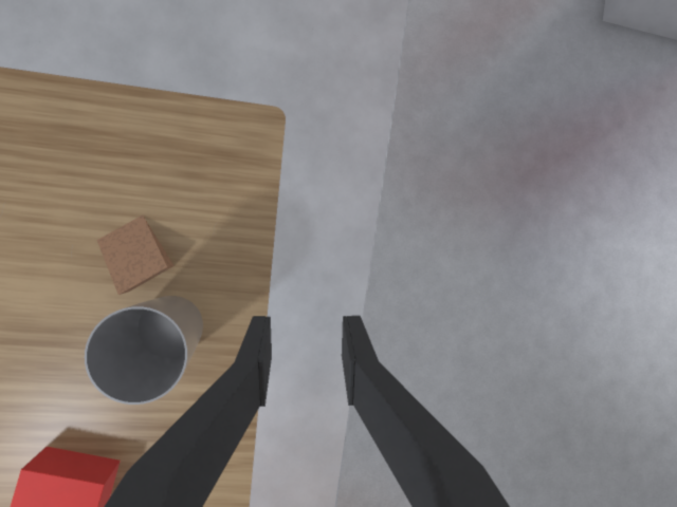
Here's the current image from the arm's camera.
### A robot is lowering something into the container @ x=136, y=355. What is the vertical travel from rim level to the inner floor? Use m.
0.104

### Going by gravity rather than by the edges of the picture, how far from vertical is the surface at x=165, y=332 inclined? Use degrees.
90

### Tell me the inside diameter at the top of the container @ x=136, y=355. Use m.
0.062

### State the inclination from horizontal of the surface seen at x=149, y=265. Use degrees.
29

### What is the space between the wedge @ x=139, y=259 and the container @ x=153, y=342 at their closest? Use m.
0.017

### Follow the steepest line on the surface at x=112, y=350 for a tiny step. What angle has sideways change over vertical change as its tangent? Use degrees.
2

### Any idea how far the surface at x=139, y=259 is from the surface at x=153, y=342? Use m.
0.078

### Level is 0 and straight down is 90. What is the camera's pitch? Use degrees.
79

